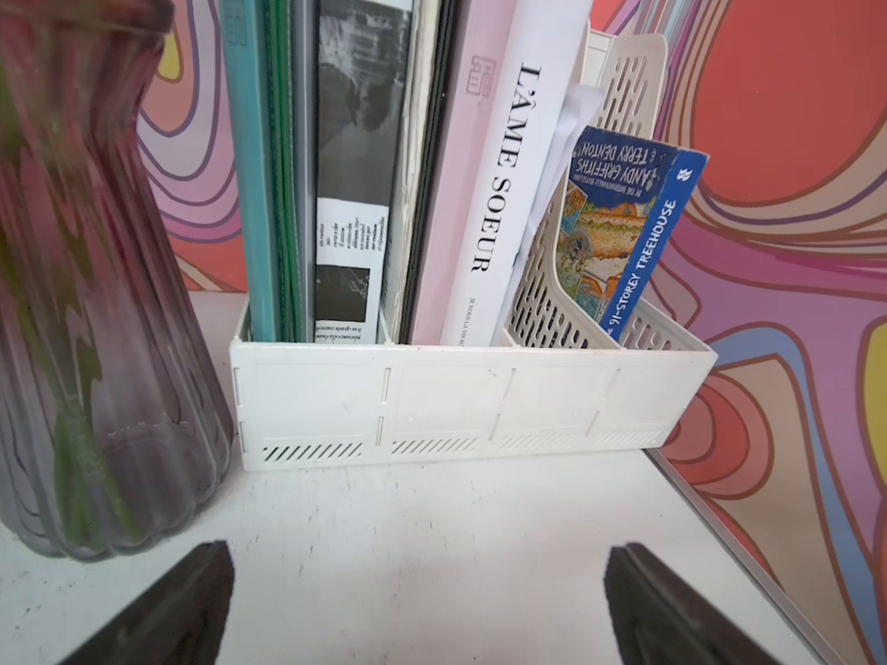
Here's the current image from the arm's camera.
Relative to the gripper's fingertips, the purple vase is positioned 109 mm left, 101 mm up and 58 mm forward.
